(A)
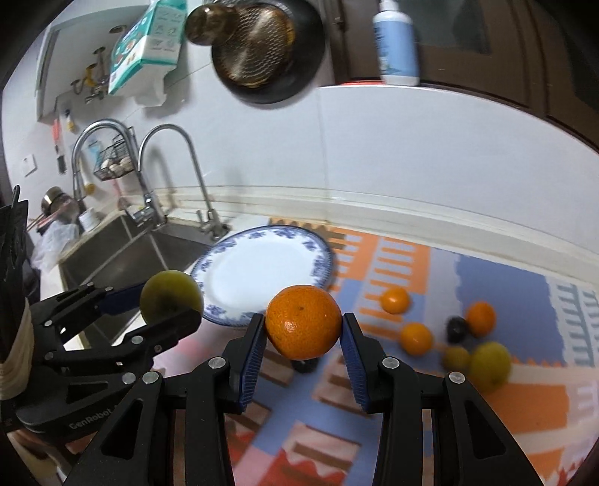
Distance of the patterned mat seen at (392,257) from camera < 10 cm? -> No
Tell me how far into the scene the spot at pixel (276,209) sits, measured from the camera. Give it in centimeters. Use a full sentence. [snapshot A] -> The camera is separated from the spot at pixel (276,209) by 46.5 cm.
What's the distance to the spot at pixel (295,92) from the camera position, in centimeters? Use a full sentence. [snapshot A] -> The spot at pixel (295,92) sits 30.3 cm from the camera.
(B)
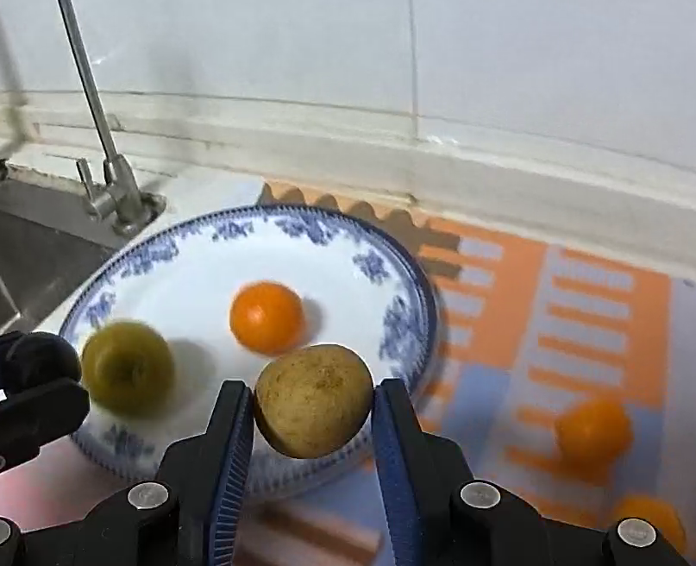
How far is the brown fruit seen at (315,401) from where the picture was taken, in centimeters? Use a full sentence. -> The z-distance from the camera to the brown fruit seen at (315,401) is 10.9 cm.
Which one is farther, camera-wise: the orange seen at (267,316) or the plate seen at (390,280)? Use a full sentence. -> Checking the orange seen at (267,316) against the plate seen at (390,280), the farther from the camera turns out to be the plate.
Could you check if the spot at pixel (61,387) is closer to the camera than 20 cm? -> Yes
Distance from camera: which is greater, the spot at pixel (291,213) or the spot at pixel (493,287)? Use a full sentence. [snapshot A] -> Depth comparison of the spot at pixel (291,213) and the spot at pixel (493,287): the farther is the spot at pixel (291,213).
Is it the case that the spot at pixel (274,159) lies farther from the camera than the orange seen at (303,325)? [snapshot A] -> Yes
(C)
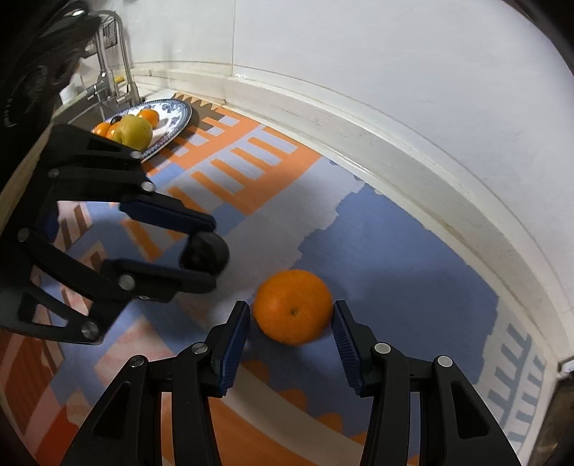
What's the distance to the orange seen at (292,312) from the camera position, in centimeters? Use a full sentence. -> The z-distance from the camera to the orange seen at (292,312) is 10.2 cm.
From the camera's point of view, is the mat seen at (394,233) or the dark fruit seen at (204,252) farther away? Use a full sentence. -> In terms of distance to the camera, between the dark fruit seen at (204,252) and the mat seen at (394,233) the larger belongs to the mat.
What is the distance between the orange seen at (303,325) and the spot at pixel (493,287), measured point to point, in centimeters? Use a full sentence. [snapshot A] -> The Euclidean distance from the orange seen at (303,325) to the spot at pixel (493,287) measures 30.5 cm.
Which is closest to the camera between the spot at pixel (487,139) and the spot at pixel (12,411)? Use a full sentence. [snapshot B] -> In the comparison between the spot at pixel (487,139) and the spot at pixel (12,411), the closer to the camera is the spot at pixel (12,411).
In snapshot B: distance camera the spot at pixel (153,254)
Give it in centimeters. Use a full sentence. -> Along the camera's viewing axis, the spot at pixel (153,254) is 34.2 cm out.
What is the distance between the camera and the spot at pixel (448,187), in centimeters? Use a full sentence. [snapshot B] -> Along the camera's viewing axis, the spot at pixel (448,187) is 36.6 cm out.
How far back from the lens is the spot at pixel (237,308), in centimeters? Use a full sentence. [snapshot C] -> The spot at pixel (237,308) is at a depth of 10.9 cm.
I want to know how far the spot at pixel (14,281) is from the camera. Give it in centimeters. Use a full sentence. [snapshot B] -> The spot at pixel (14,281) appears at a camera distance of 38.1 cm.
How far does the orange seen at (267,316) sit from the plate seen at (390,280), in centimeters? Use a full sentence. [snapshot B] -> In the real scene, the plate seen at (390,280) and the orange seen at (267,316) are separated by 7.9 cm, point to point.
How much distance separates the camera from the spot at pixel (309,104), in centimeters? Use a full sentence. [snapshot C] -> Seen from the camera, the spot at pixel (309,104) lies at a depth of 20.1 cm.
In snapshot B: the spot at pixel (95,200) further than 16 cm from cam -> Yes
